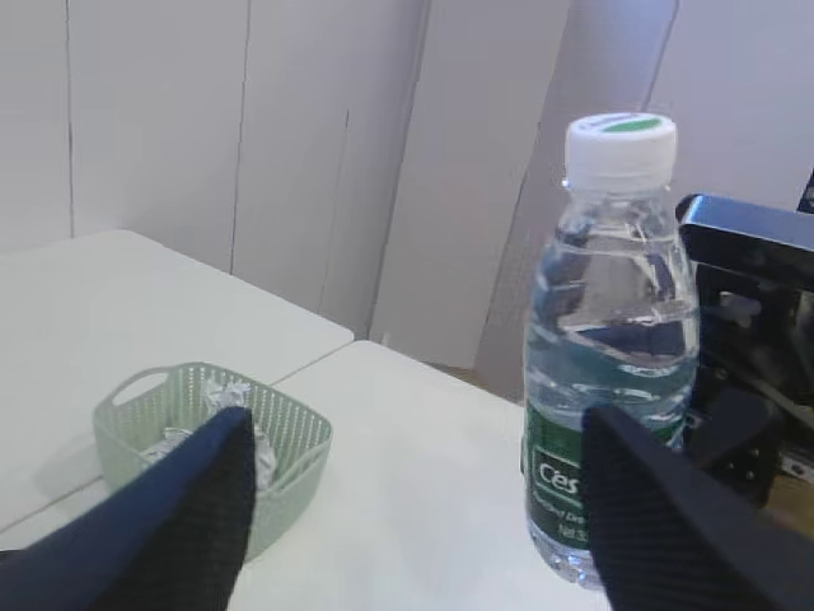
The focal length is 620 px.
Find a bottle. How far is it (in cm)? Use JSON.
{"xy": [617, 320], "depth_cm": 19.6}
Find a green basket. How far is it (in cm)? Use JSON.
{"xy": [294, 446], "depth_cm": 65.8}
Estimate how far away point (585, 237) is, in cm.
19.4
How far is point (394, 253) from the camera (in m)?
2.178
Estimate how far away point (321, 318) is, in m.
1.046
